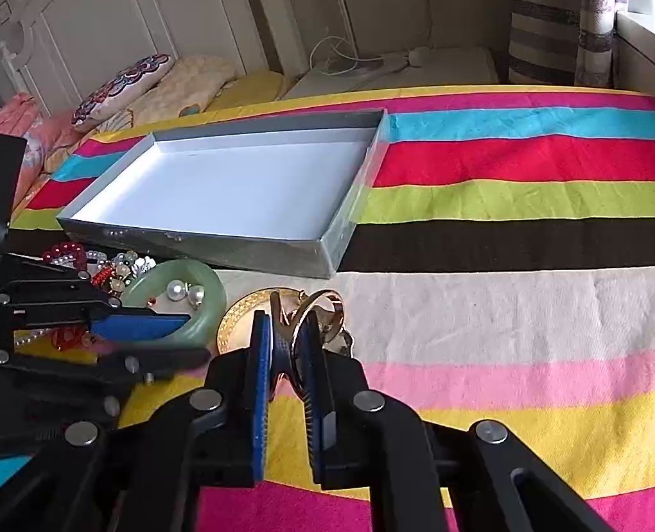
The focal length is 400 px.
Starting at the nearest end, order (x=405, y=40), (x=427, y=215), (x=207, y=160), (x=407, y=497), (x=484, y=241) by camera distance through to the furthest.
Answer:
(x=407, y=497) < (x=484, y=241) < (x=427, y=215) < (x=207, y=160) < (x=405, y=40)

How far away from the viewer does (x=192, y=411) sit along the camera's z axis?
7.3cm

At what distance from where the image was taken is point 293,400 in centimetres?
18.8

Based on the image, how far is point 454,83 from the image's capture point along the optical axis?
750 mm

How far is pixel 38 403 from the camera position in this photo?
116 mm

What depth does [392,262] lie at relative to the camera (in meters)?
0.240

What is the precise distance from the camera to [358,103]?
1.382 feet

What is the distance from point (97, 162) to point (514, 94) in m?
0.563

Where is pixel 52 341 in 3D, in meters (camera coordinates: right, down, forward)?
(-0.203, 0.063, 0.242)

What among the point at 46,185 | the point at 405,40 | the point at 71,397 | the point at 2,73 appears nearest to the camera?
the point at 71,397

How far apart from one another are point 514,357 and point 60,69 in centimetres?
189.6

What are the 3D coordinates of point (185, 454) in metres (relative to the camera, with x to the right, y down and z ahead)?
(-0.024, 0.034, 0.062)

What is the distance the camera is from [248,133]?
38.5cm

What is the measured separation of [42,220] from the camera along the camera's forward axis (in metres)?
0.408

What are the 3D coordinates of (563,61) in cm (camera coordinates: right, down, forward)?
(45.9, -36.3, 57.3)

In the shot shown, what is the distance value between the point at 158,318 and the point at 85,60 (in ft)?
5.210

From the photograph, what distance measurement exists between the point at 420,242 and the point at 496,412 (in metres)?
0.120

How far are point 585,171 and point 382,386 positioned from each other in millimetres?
229

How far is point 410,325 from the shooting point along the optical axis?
0.205 meters

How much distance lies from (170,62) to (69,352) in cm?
108.6

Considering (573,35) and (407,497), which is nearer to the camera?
(407,497)

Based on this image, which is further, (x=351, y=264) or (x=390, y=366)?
(x=351, y=264)
